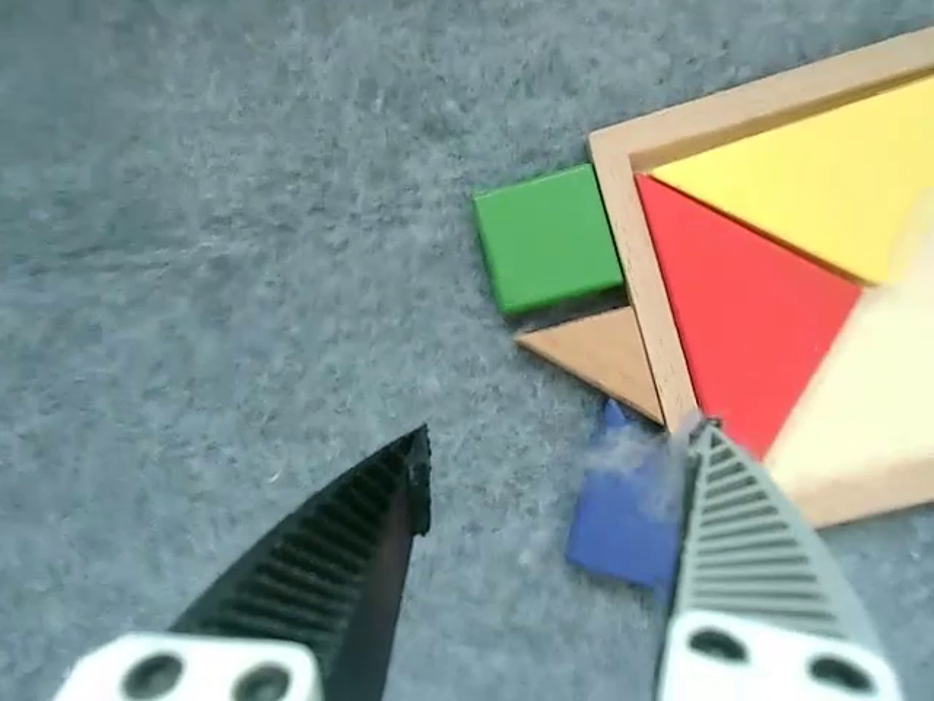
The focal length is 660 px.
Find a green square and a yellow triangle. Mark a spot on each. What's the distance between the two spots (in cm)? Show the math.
Green square: at (546, 237), depth ≈ 18.5 cm
Yellow triangle: at (832, 181), depth ≈ 17.7 cm
Difference in the image plane ≈ 7.7 cm
Depth difference = 18.5 - 17.7 = 0.8 cm
Straight-line distance = √(difference in the image plane² + depth difference²) = √(7.7² + 0.8²) = 7.7 cm
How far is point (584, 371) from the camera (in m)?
0.184
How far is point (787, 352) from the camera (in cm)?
17.8
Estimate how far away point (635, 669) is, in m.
0.193
